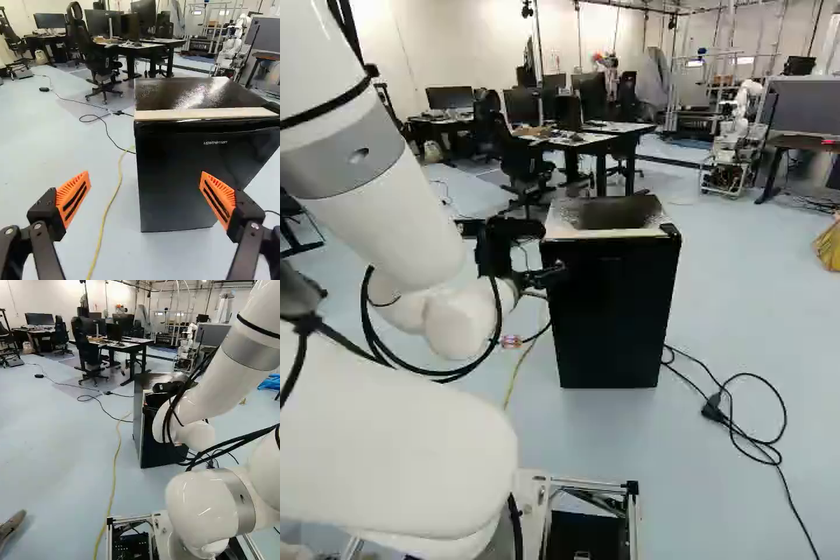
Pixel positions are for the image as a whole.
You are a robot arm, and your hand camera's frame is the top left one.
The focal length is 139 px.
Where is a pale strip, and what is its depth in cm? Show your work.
Pixel: (204, 113)
Edges: (134, 116), (272, 111)
Size in pixels = sqrt((272 - 134)^2 + (116 - 111)^2) = 138 px
Actual size: about 41.7 cm
Distance = focal length * actual size / size in pixels = 139 * 41.7 / 138 = 42.0 cm
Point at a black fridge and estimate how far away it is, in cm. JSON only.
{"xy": [186, 174], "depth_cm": 49.9}
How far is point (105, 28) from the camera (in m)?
2.086
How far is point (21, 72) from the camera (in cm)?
324.9
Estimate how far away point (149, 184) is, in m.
0.528
